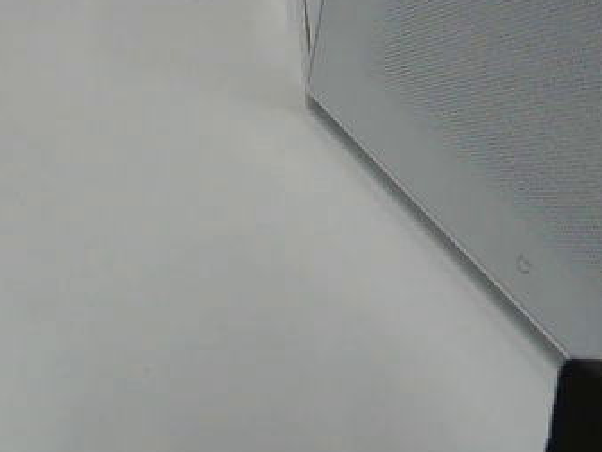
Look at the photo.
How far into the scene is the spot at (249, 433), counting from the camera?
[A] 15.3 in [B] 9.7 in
A

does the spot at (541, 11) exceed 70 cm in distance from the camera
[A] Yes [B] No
B

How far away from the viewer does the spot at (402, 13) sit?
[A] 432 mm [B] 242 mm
A

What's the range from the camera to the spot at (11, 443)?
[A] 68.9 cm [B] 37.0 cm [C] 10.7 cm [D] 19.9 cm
B

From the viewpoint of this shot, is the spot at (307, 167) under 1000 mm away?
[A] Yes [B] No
A

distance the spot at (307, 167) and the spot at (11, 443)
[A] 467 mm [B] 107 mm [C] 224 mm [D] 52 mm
C

